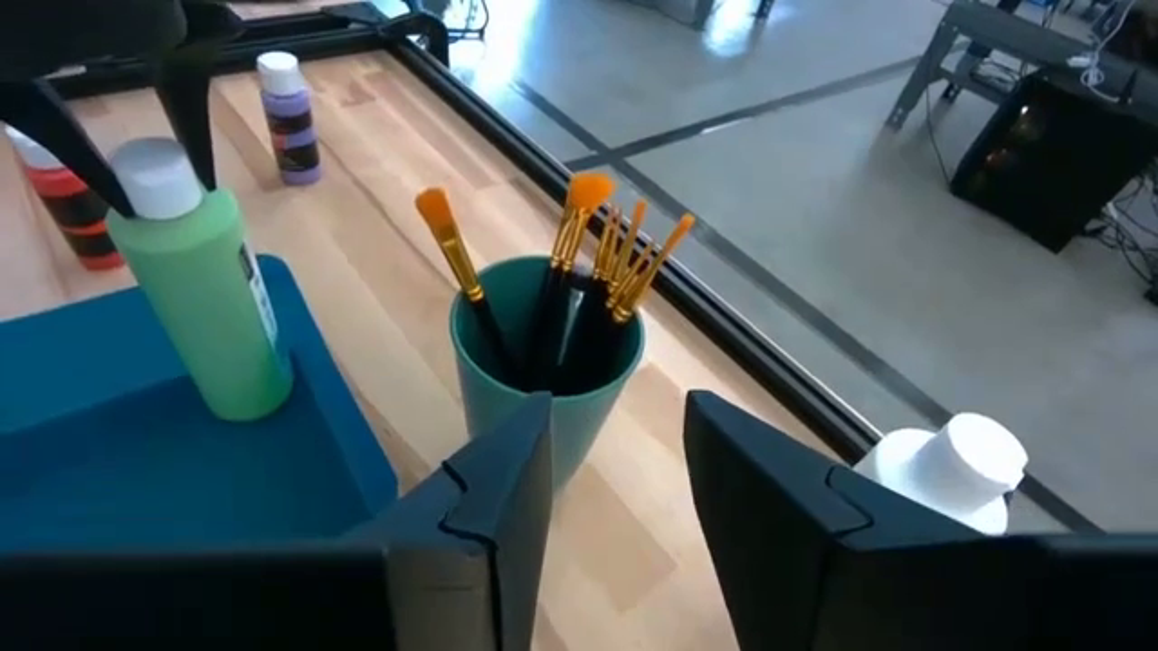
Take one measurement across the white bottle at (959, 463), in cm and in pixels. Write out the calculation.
Real size ≈ 4.6 cm
Edges: (893, 432), (1012, 488)
Size in pixels = √((1012 − 893)² + (488 − 432)²) = 132 px
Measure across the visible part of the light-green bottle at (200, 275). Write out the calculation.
Real size ≈ 4.8 cm
Edges: (153, 303), (250, 248)
Size in pixels = √((250 − 153)² + (303 − 248)²) = 112 px
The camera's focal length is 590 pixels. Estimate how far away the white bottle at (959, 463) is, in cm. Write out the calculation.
Depth = focal length × real size ÷ size in pixels = 590 × 4.6 ÷ 132 = 20.6 cm
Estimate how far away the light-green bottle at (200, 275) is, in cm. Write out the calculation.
Depth = focal length × real size ÷ size in pixels = 590 × 4.8 ÷ 112 = 25.3 cm
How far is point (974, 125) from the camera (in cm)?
277.7
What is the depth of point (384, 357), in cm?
38.3
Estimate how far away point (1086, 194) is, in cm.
202.1
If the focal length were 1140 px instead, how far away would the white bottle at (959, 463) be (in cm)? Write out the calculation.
Depth = focal length × real size ÷ size in pixels = 1140 × 4.6 ÷ 132 = 39.7 cm
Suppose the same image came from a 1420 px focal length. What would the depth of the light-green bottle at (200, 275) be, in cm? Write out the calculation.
Depth = focal length × real size ÷ size in pixels = 1420 × 4.8 ÷ 112 = 60.9 cm
